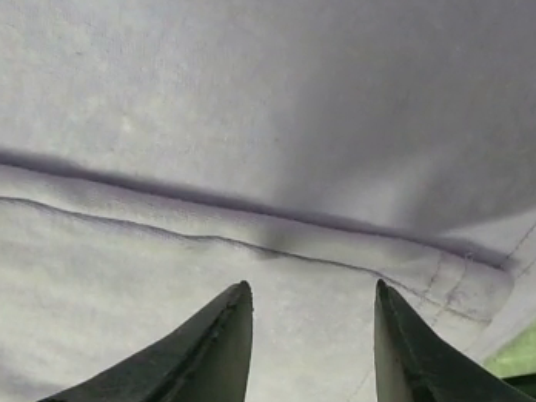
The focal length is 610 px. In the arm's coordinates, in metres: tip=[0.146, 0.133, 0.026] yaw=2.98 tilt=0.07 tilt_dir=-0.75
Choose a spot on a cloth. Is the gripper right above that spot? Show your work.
Cloth: pixel (493, 65)
Where the gripper would land: (316, 243)
Offset right in the image ≈ 0.037 m
Offset up in the image ≈ 0.055 m
Image right, in the arm's axes = (cos(yaw), sin(yaw)) = (cos(2.98), sin(2.98)) = (-0.987, 0.161)
Image up, in the arm's axes = (-sin(yaw), cos(yaw)) = (-0.161, -0.987)
Move = offset right * image right + offset up * image up = 0.037 * (-0.987, 0.161) + 0.055 * (-0.161, -0.987) = (-0.045, -0.048) m
New position = tip + move = (0.146, 0.133) + (-0.045, -0.048) = (0.101, 0.085) m
Distance to move = sqrt((-0.045)^2 + (-0.048)^2) = 0.066 m
Lined up (within 0.02 m)? 0.066 >= 0.02, so no
